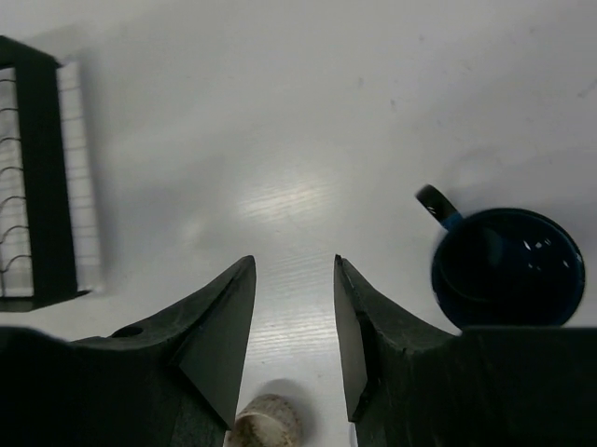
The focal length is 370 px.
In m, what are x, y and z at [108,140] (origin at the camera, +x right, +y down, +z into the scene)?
(-0.228, -0.093, 0.419)

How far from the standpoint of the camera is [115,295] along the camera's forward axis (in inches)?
16.80

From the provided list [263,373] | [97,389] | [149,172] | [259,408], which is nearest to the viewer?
[97,389]

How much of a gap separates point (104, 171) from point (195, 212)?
13.1 centimetres

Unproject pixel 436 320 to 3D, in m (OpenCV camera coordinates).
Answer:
(0.116, 0.089, 0.326)

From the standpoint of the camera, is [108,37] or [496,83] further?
[108,37]

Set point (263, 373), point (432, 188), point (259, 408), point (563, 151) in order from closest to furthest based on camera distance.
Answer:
point (432, 188), point (563, 151), point (259, 408), point (263, 373)

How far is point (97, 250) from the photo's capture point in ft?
1.414

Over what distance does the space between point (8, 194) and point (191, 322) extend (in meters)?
0.489

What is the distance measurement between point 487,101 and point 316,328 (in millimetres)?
255

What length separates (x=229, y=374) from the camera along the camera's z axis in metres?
0.105

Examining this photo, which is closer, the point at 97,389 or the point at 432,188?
the point at 97,389

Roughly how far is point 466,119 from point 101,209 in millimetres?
402

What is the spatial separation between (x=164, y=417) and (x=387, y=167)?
0.976 ft

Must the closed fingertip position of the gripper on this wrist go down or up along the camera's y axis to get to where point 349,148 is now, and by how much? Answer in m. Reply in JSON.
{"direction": "up", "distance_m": 0.086}

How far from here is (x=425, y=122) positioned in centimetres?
32.1

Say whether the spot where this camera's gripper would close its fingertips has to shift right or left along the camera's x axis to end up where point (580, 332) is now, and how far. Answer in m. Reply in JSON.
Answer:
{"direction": "right", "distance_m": 0.031}

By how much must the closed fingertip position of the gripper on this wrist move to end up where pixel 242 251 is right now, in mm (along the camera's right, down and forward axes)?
(-61, 13, 228)

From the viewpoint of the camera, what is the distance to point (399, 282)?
0.333 meters

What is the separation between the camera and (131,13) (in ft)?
1.318

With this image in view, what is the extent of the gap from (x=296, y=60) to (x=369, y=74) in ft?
0.240

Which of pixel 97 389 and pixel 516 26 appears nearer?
pixel 97 389

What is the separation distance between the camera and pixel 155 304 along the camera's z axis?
1.349 ft

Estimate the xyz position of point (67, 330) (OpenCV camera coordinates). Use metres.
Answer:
(-0.297, 0.136, 0.450)

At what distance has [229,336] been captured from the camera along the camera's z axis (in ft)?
0.340

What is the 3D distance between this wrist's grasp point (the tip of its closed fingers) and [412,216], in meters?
0.206

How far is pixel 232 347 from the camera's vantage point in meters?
0.110
